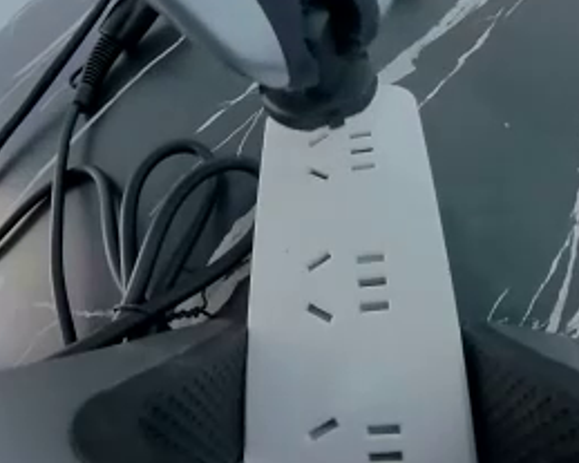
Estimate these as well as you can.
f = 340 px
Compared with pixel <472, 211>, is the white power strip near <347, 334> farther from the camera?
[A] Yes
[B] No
B
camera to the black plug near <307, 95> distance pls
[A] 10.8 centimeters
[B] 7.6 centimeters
B
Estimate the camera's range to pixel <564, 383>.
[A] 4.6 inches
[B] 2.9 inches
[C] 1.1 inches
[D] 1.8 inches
D
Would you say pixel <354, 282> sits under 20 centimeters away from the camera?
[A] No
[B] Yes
B
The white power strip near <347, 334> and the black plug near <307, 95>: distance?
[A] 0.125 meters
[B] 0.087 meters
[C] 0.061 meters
C
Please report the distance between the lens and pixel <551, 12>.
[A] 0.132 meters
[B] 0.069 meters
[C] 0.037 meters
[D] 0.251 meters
A
